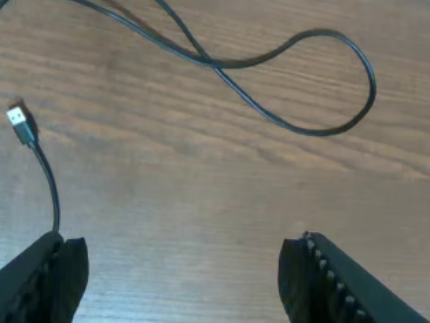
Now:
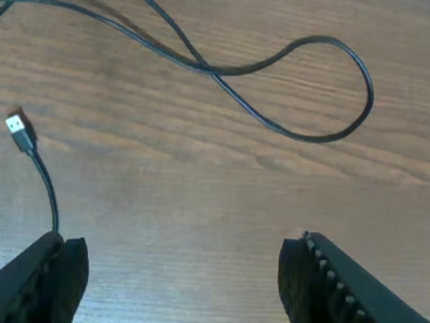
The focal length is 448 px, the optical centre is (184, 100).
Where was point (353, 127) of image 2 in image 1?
[355, 120]
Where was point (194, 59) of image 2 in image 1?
[196, 52]
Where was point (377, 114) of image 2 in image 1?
[379, 108]
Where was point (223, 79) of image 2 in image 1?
[225, 72]
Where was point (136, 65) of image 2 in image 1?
[138, 57]
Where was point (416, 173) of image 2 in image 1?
[418, 168]
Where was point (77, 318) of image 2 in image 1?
[78, 312]
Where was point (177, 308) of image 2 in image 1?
[179, 301]
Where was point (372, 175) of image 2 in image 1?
[374, 169]
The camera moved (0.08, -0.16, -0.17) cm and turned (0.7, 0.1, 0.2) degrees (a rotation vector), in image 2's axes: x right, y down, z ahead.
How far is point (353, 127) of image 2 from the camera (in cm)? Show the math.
Match in image 1: (355, 120)
Lens distortion: small
With the camera's turn undone = (355, 120) rotated by (-0.7, -0.1, -0.2) degrees = (354, 125)
Disparity in y = 125 - 127 = -2 px, too small to triangulate
Depth ≈ 45.9 cm
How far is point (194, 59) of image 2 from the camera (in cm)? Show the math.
Match in image 1: (196, 52)
Lens distortion: small
With the camera's turn undone = (196, 52) rotated by (-0.7, -0.1, -0.2) degrees = (195, 57)
Disparity in y = 57 - 59 = -2 px, too small to triangulate
Depth ≈ 42.0 cm
